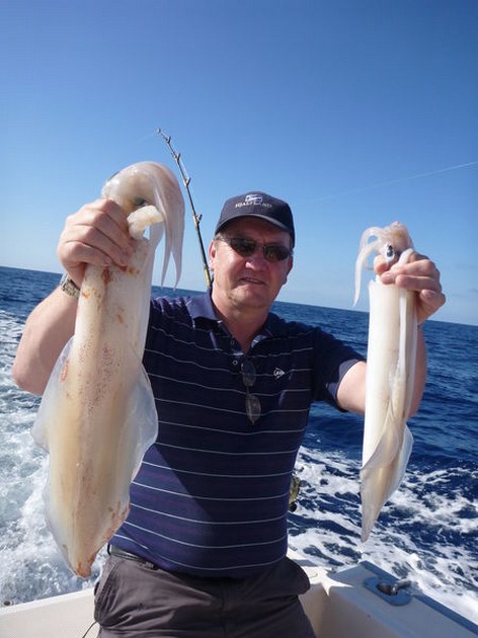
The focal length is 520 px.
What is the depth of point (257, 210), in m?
1.042
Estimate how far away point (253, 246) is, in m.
1.092
